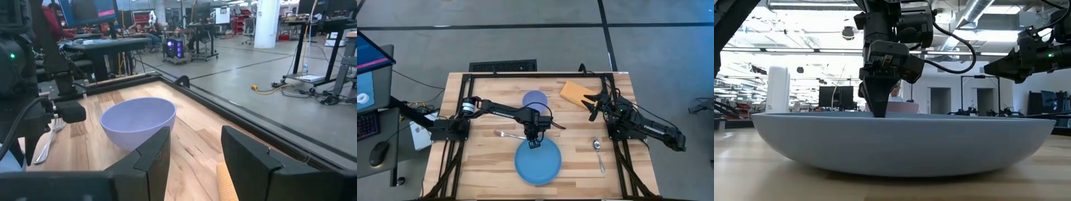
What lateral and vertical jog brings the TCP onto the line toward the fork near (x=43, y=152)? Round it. left 30 centimetres, down 18 centimetres
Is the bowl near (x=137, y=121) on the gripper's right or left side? left
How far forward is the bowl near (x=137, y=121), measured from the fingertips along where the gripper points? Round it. about 29 centimetres
